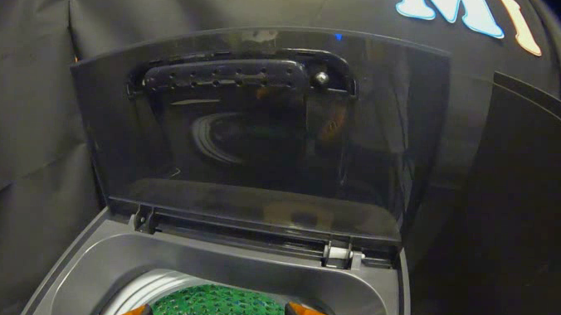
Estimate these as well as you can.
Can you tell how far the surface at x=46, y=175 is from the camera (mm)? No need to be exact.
485 mm
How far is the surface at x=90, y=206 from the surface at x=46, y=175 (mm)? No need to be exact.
175 mm
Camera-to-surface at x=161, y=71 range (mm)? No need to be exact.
214 mm
